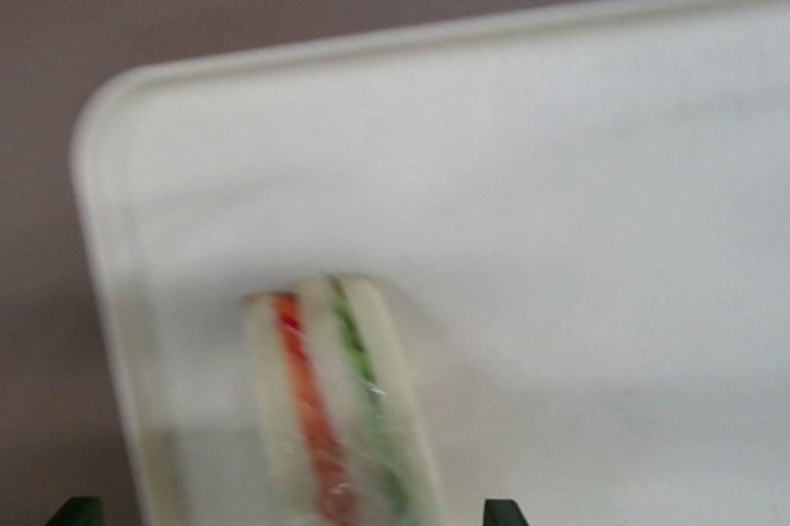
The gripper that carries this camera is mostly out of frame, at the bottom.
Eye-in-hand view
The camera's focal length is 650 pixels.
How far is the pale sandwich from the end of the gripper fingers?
2.9 cm

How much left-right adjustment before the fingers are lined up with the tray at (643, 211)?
11.4 cm right

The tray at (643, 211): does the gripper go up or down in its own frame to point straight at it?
up

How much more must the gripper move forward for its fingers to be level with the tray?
6.9 cm

